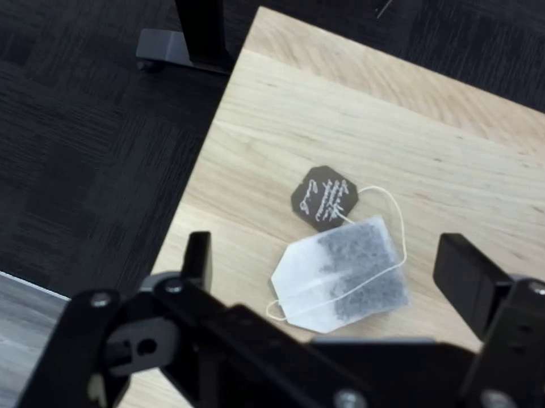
**Question:** The wooden tabletop at <477, 182> or the surface at <129, 122>: which one is nearer the camera?
A) the surface at <129, 122> B) the wooden tabletop at <477, 182>
**Answer:** B

**Question:** What is the true 3D distance from the wooden tabletop at <477, 182> to the teabag at <339, 272>?
A) 33 millimetres B) 84 millimetres C) 134 millimetres D) 52 millimetres
**Answer:** B

**Question:** Tell me the distance between the camera and the teabag at <339, 272>.
A) 628 millimetres B) 198 millimetres C) 111 millimetres D) 353 millimetres
**Answer:** B

**Question:** From where the camera stands, is the surface at <511, 241> or the surface at <538, 83> closer?
A) the surface at <538, 83> B) the surface at <511, 241>
**Answer:** B

**Question:** Compute the norm of the vector from the surface at <525, 94> to the surface at <538, 83>.
A) 48 millimetres B) 23 millimetres C) 102 millimetres D) 215 millimetres
**Answer:** A

**Question:** Estimate the distance between the camera and the surface at <457, 195>.
A) 212 millimetres B) 323 millimetres C) 491 millimetres D) 748 millimetres
**Answer:** A

